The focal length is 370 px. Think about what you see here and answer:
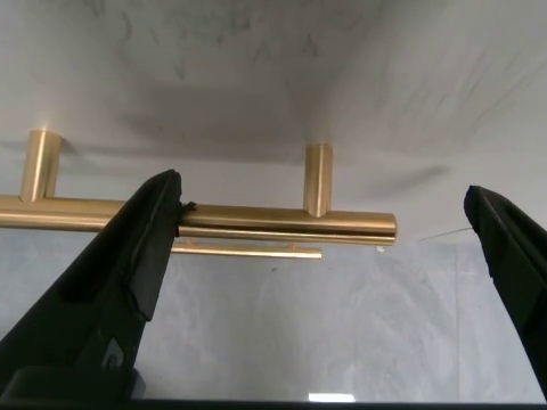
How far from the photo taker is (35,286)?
0.539 meters

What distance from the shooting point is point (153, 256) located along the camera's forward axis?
3.82 inches

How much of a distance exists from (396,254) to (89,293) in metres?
0.492

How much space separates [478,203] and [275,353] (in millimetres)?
474

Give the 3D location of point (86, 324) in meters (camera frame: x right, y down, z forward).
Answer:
(-0.034, 0.022, 0.070)

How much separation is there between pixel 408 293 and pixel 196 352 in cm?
31.1

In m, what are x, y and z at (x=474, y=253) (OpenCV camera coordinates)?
(0.290, 0.070, 0.519)

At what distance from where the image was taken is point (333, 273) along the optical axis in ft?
1.720

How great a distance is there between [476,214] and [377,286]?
17.00 inches

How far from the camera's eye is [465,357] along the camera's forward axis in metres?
0.525

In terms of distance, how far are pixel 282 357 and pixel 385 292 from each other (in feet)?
0.571

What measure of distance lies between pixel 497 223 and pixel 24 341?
11.1 centimetres

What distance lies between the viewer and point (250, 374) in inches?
21.01

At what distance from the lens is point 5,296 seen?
54.2cm

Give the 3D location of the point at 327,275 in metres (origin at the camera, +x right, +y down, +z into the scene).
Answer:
(0.077, 0.099, 0.524)

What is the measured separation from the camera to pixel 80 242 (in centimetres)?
54.0

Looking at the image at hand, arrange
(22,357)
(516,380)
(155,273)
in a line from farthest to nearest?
(516,380), (155,273), (22,357)

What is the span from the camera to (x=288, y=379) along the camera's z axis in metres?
0.533

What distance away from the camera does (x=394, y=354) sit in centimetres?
52.8

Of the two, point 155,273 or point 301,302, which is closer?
point 155,273

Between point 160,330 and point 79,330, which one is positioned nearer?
point 79,330

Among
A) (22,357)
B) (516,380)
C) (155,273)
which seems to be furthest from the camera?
(516,380)
